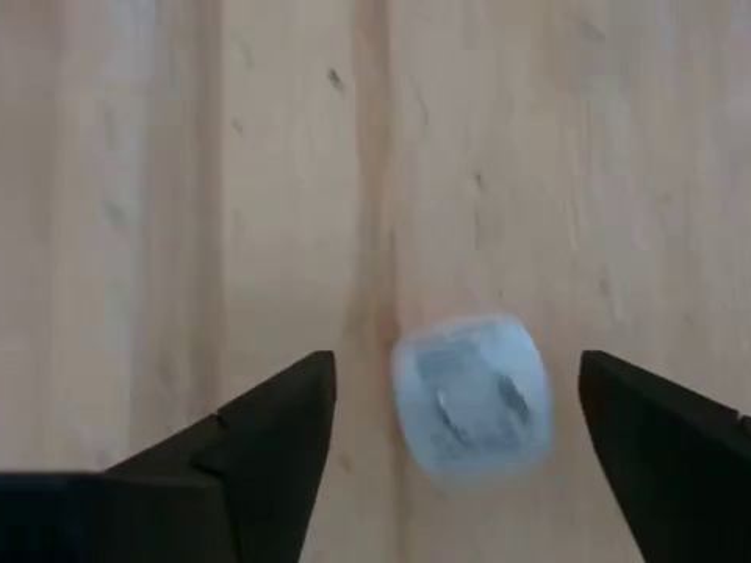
The small plug block at (470,390): nearer than 2cm to the end effector's fingertips?
yes
